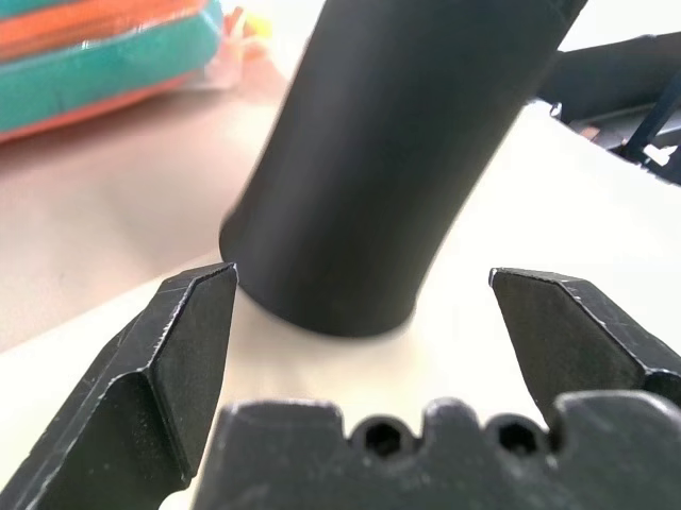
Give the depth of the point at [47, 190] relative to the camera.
199 mm
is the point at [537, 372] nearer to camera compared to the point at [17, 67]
yes
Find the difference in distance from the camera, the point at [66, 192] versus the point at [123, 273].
31 mm
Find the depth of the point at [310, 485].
43 mm
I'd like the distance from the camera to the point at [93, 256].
176 mm
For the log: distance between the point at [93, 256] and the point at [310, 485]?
168 mm
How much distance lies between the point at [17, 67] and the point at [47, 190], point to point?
55 mm
